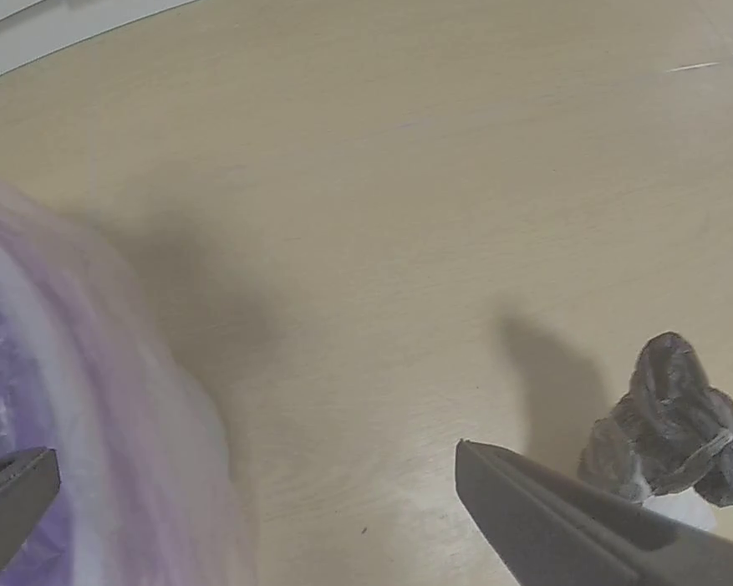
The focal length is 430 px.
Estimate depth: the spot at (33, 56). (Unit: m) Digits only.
0.398
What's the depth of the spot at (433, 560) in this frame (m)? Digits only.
0.315
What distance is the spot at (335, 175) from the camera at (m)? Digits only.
0.383
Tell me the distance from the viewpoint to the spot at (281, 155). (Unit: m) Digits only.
0.385
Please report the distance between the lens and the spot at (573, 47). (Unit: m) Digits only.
0.431
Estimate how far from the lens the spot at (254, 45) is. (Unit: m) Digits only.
0.416
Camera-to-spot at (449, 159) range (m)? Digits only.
0.391
